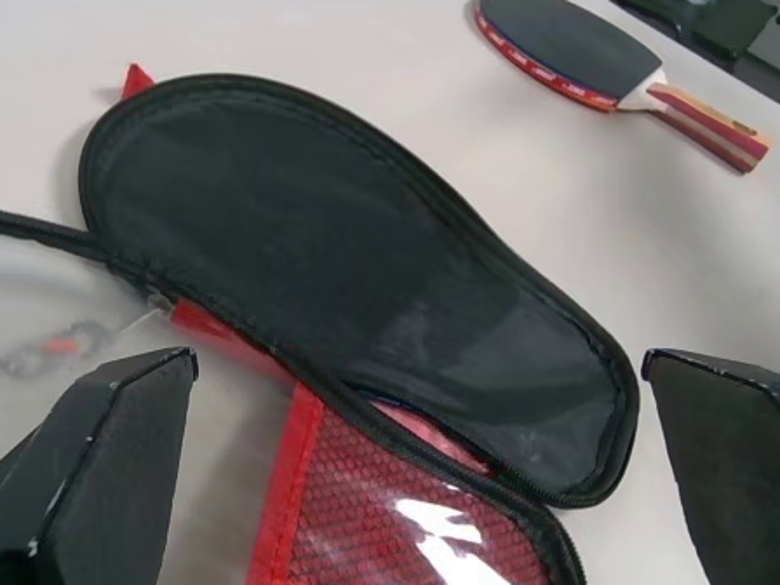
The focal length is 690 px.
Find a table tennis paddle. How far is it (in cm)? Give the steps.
Pixel: (585, 58)
Edge pixels: (478, 4), (769, 149)
Span in the image = √((769 − 478)² + (149 − 4)²) = 325 px
Physical span ≈ 23.4 cm
Depth = focal length × physical span / span in the image = 690 × 23.4 / 325 = 49.7 cm
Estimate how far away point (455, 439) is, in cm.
21.9
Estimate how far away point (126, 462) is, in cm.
7.5
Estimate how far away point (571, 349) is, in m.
0.286
